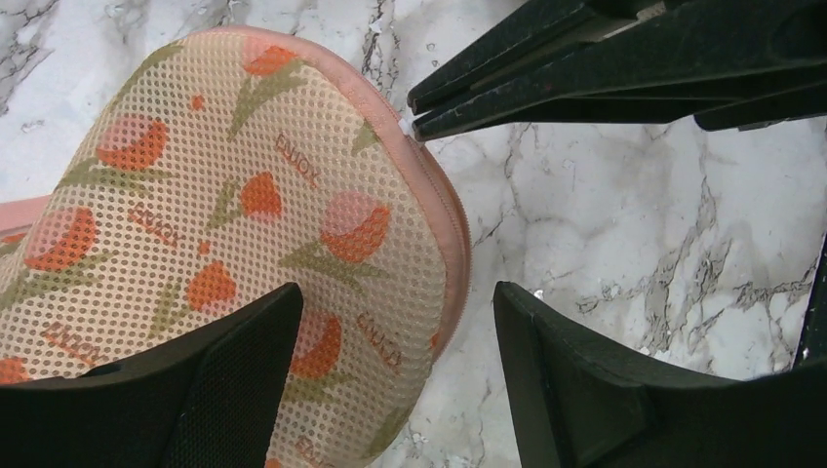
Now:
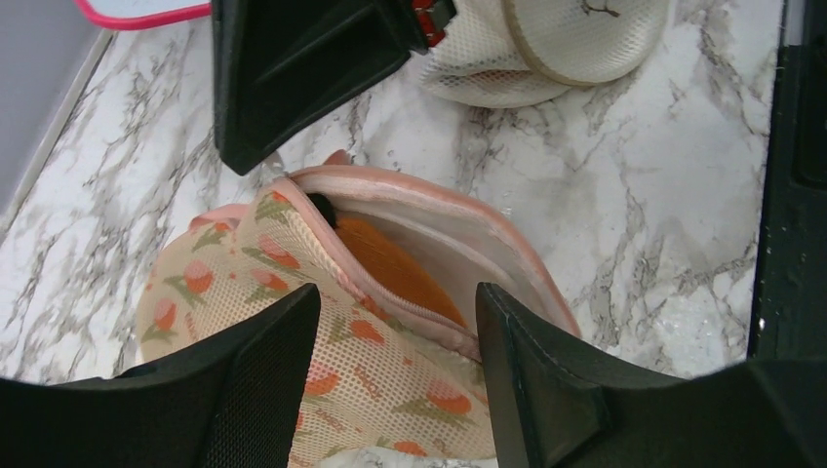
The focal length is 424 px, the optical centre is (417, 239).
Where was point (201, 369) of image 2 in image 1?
on the gripper
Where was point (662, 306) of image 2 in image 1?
[718, 316]
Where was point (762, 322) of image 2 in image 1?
[806, 351]
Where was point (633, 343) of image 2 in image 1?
[683, 352]
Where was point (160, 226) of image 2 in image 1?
[23, 41]
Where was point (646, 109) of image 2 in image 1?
hidden
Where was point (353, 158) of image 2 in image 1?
[376, 36]
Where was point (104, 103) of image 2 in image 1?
out of view
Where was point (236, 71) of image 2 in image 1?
moved
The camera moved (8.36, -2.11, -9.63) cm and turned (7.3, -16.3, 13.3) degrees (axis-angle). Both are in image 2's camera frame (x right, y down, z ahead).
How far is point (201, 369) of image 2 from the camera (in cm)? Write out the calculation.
Match in image 1: it moves with the camera, so can't triangulate
Estimated depth ~ 7.3 cm
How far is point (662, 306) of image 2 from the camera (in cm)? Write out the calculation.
Match in image 1: (718, 316)
Lens distortion: small
With the camera's turn undone = (718, 316) rotated by (-7.3, 16.3, -13.3) degrees = (988, 293)
Shift in x = 988 - 662 = 326 px
Pixels from centre = 988 - 417 = 571 px
Depth = (focal length * move right - pixels from centre * move ahead) / shift = (424 * 8.36 - 571 * (-9.63)) / 326 = (3544.64 - (-5498.73)) / 326 = 9043.37 / 326 = 27.7 cm
